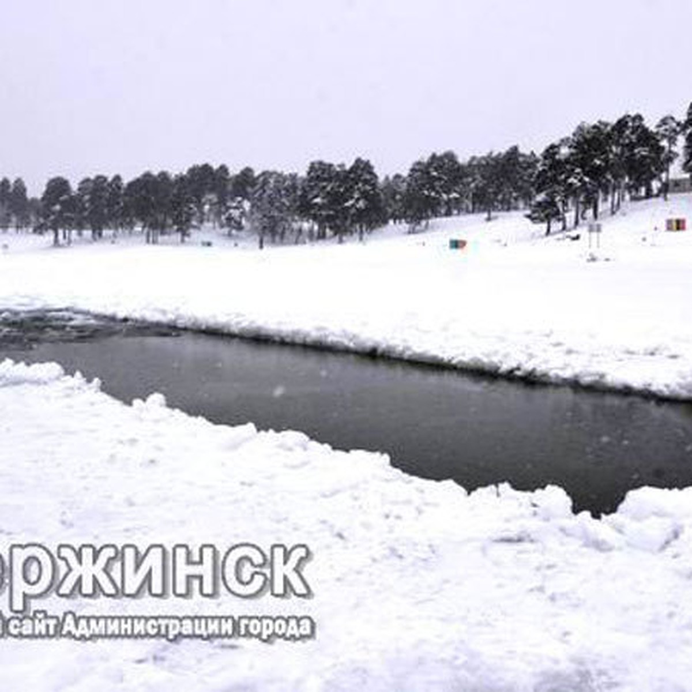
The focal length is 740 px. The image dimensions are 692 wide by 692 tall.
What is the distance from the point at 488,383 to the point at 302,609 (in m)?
12.6

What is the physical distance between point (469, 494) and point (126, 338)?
1926cm

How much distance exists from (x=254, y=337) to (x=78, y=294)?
17.3 meters

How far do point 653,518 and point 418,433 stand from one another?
18.7 feet

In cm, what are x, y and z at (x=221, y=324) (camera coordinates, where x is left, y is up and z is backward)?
(477, 81, -2825)

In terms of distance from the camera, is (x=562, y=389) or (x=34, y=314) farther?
(x=34, y=314)

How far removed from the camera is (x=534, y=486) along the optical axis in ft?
34.0

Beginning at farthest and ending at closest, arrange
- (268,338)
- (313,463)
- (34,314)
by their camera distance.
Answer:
(34,314)
(268,338)
(313,463)

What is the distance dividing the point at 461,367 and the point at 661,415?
6.13 meters

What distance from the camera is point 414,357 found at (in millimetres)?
21156

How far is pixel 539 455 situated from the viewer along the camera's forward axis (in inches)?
473

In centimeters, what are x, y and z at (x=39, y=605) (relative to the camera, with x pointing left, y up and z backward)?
(246, -208, -591)

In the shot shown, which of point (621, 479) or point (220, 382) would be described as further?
point (220, 382)

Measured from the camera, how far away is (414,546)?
24.1 ft

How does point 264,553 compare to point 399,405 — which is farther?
point 399,405

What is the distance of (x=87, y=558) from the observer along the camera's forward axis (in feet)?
22.3

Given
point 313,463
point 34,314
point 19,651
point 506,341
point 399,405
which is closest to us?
point 19,651

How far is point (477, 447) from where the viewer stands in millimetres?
12320

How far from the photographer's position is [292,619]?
587 cm

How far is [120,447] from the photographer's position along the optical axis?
10438 mm

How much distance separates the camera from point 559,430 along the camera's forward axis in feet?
44.3

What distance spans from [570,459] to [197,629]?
7740mm

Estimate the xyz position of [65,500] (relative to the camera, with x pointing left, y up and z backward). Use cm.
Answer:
(314, -173, -825)
